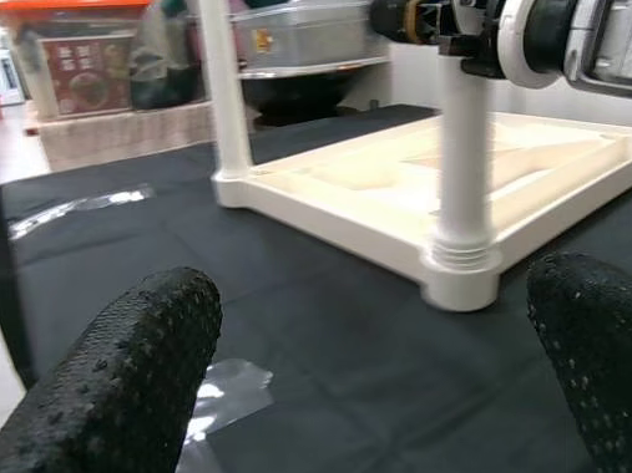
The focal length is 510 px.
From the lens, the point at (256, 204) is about 55.2 cm away.
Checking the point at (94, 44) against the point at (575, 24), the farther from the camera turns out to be the point at (94, 44).
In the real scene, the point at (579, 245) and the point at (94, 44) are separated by 119.8 cm, point to point.
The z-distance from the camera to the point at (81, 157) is 125.2 cm.
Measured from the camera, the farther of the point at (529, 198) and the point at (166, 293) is the point at (529, 198).
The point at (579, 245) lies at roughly 41.9 cm from the camera.
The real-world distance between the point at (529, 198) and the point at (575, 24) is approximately 21.4 cm.
